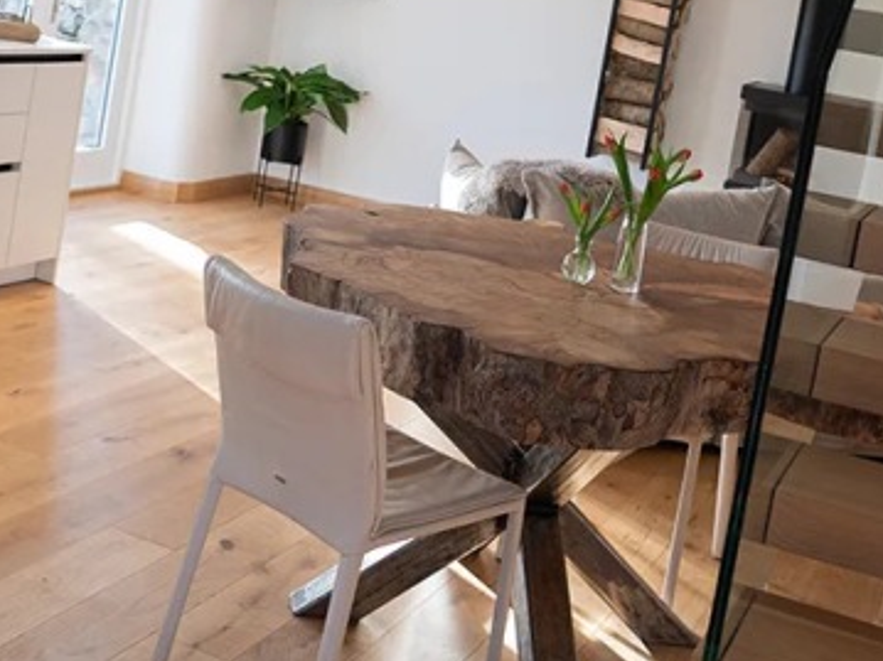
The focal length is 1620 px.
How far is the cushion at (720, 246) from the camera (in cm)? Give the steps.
Opposite edges: (647, 235), (776, 261)
Real size ≈ 36.9 cm
Apparent size = √((776 − 647)² + (261 − 235)²) = 132 px
Distance from the camera = focal length × real size / apparent size = 1620 × 36.9 / 132 = 452.9 cm
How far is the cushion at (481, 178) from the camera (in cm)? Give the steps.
Opposite edges: (438, 200), (526, 200)
Real size ≈ 31.1 cm
Apparent size = 526 − 438 = 88 px
Distance from the camera = focal length × real size / apparent size = 1620 × 31.1 / 88 = 572.5 cm
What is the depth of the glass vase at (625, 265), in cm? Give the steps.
Opposite edges: (643, 225), (628, 296)
Real size ≈ 16.4 cm
Apparent size = √((643 − 628)² + (296 − 225)²) = 73 px
Distance from the camera = focal length × real size / apparent size = 1620 × 16.4 / 73 = 363.9 cm
